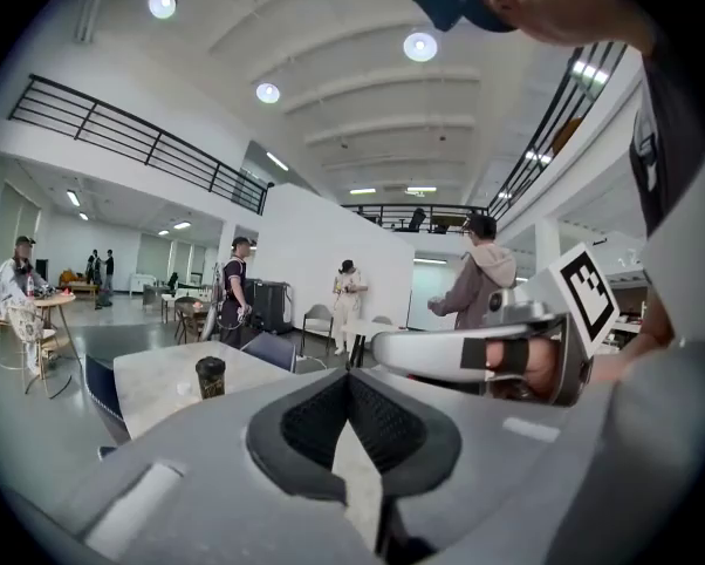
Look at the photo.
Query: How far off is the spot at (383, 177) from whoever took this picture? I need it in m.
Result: 6.66 m
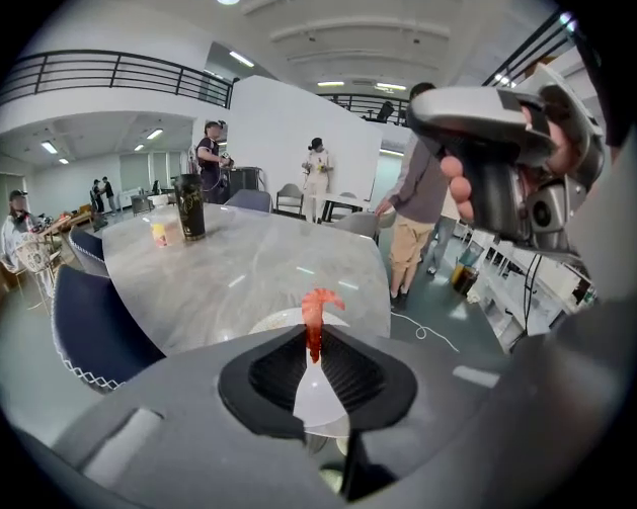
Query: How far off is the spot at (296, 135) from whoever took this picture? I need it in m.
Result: 2.68 m
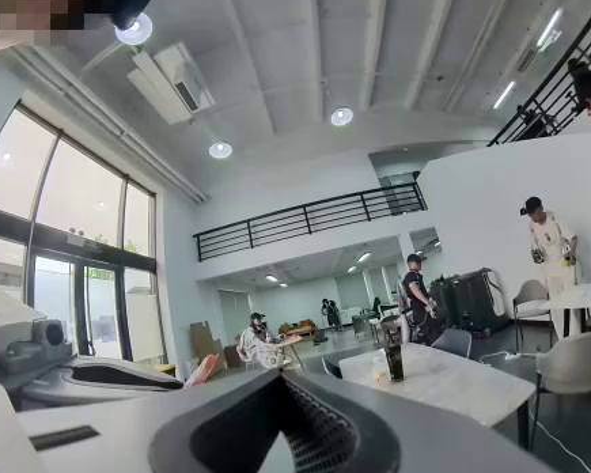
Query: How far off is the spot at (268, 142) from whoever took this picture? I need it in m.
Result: 5.72 m
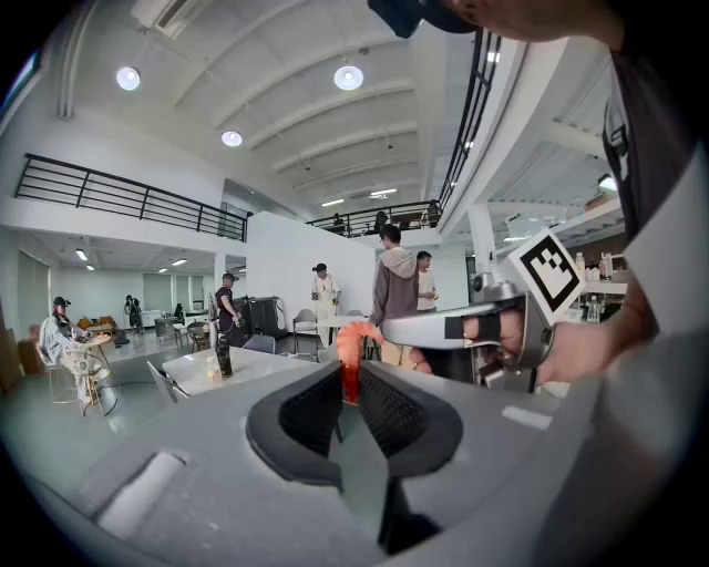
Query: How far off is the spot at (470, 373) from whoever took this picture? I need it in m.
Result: 0.12 m
